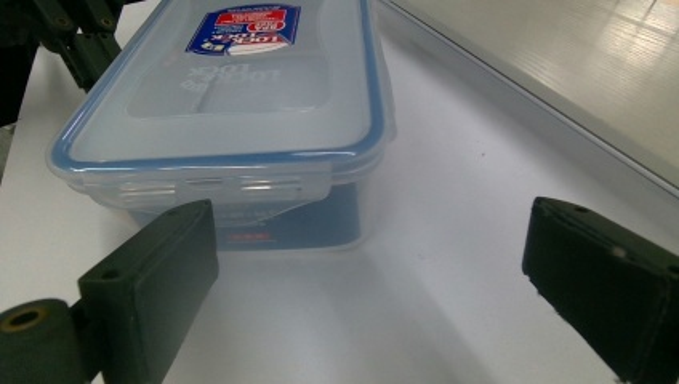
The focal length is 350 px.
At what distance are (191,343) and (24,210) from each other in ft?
0.485

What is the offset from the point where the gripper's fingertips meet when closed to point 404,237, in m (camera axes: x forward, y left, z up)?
(0.057, -0.023, -0.016)

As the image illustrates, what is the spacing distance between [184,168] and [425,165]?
12.9 centimetres

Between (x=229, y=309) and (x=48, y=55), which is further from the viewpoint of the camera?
(x=48, y=55)

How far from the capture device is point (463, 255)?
6.31 inches

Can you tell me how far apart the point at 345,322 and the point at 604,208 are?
0.449ft

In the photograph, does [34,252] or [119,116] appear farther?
[34,252]

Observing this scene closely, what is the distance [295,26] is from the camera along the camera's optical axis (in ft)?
0.573

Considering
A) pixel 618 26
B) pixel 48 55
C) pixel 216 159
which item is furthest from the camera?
pixel 48 55

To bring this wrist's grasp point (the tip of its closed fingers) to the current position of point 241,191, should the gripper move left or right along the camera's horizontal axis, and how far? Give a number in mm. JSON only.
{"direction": "left", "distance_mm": 43}

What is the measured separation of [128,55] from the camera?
0.549 feet

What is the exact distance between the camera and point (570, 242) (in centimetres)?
7.6

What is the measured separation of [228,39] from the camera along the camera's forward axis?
0.562 feet

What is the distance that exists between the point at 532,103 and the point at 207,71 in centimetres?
19.5

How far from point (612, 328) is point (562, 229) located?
0.070ft

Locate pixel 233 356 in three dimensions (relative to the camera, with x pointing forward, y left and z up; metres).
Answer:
(0.141, 0.043, -0.067)

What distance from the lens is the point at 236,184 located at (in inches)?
4.75

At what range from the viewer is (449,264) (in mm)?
158

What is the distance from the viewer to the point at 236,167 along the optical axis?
0.116m

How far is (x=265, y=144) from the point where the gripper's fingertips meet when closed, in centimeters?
4.2

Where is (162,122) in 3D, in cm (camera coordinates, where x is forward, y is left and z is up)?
(13.4, 6.8, 2.7)

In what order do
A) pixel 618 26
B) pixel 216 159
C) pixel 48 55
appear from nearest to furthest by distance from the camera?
pixel 216 159 → pixel 618 26 → pixel 48 55

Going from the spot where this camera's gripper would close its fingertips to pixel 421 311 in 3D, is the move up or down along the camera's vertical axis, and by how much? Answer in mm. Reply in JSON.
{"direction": "down", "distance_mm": 44}

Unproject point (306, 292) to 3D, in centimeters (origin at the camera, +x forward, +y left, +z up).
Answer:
(15.6, 1.4, -4.5)

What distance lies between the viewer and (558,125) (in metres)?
0.208

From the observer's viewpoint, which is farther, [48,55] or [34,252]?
[48,55]

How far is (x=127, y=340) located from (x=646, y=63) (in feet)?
0.970
